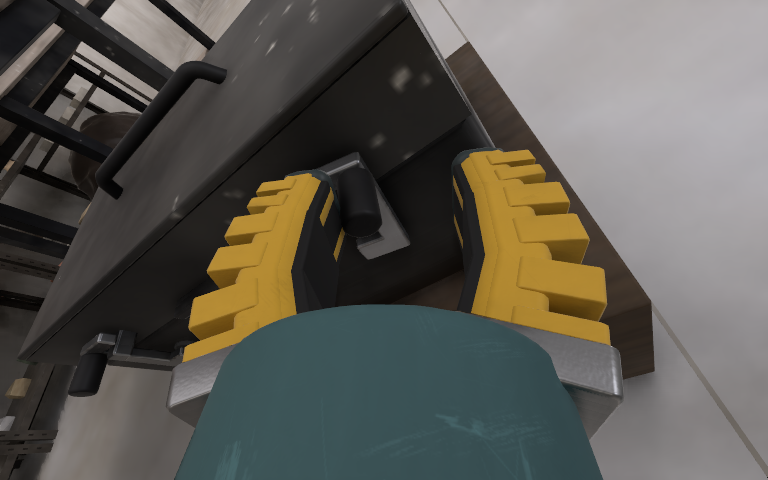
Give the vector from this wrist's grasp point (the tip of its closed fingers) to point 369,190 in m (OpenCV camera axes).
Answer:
(-0.009, -0.010, 0.008)

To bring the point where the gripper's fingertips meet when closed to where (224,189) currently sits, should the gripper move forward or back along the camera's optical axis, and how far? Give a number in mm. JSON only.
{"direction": "forward", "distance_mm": 30}

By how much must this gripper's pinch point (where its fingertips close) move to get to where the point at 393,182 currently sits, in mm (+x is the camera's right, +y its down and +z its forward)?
(1, -19, 45)

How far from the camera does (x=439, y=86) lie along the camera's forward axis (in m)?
0.125

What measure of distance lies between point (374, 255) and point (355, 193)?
7.1 cm

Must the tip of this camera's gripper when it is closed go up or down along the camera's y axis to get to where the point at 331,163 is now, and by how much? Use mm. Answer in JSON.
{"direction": "up", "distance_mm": 23}

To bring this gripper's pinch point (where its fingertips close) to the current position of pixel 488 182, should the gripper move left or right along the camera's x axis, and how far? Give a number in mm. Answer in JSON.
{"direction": "right", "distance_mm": 26}

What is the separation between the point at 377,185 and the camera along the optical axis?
15.0 centimetres

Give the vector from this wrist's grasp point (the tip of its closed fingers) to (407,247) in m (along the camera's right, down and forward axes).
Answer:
(0.011, 0.014, 0.094)

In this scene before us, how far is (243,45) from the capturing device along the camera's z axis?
0.662 ft

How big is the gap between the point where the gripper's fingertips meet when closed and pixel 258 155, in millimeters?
65

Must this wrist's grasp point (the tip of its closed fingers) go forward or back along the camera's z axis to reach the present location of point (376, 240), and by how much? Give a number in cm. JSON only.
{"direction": "forward", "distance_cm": 6.1}

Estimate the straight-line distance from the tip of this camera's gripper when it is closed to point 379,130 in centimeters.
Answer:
4.1

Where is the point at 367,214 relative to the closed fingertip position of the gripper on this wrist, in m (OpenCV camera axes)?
(-0.010, 0.000, 0.001)

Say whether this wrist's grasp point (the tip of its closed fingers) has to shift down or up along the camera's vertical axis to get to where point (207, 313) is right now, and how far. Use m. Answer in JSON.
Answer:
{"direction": "down", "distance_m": 0.026}

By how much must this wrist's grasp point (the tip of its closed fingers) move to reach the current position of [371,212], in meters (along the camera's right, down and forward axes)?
(-0.008, 0.000, 0.002)

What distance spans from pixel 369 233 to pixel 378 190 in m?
0.029

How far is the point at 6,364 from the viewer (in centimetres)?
206.1

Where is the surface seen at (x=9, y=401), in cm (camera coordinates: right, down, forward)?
(-229.4, 98.9, 200.1)
